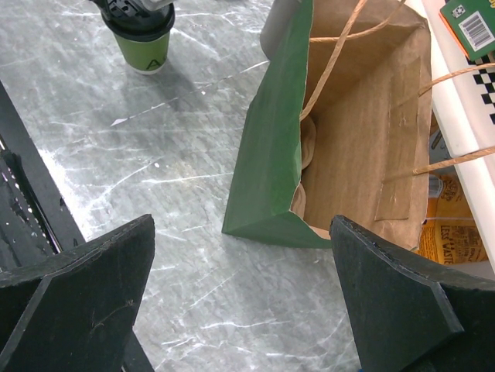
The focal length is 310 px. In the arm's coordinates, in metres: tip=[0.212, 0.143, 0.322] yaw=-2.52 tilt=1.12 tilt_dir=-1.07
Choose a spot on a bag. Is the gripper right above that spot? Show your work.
Bag: pixel (370, 118)
Spot straight below the gripper: (200, 244)
Gap right in the image ≈ 0.169 m
Gap up in the image ≈ 0.133 m
Image right, in the arm's axes = (cos(yaw), sin(yaw)) = (cos(-2.52), sin(-2.52)) = (-0.813, -0.582)
Image up, in the arm's axes = (-sin(yaw), cos(yaw)) = (0.582, -0.813)
Move = gap right * image right + gap up * image up = 0.169 * (-0.813, -0.582) + 0.133 * (0.582, -0.813) = (-0.060, -0.206) m
Target = tip + move = (0.212, 0.143) + (-0.060, -0.206) = (0.152, -0.063) m
Length of the move = sqrt((-0.060)^2 + (-0.206)^2) = 0.215 m
Lined up (within 0.02 m)? 0.215 >= 0.02, so no
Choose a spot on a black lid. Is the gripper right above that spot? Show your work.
Black lid: pixel (126, 17)
Spot straight below the gripper: (200, 244)
Gap right in the image ≈ -0.109 m
Gap up in the image ≈ 0.261 m
Image right, in the arm's axes = (cos(yaw), sin(yaw)) = (cos(-2.52), sin(-2.52)) = (-0.813, -0.582)
Image up, in the arm's axes = (-sin(yaw), cos(yaw)) = (0.582, -0.813)
Move = gap right * image right + gap up * image up = -0.109 * (-0.813, -0.582) + 0.261 * (0.582, -0.813) = (0.241, -0.149) m
Target = tip + move = (0.212, 0.143) + (0.241, -0.149) = (0.453, -0.006) m
Length of the move = sqrt(0.241^2 + (-0.149)^2) = 0.283 m
Lined up (within 0.02 m)? 0.283 >= 0.02, so no
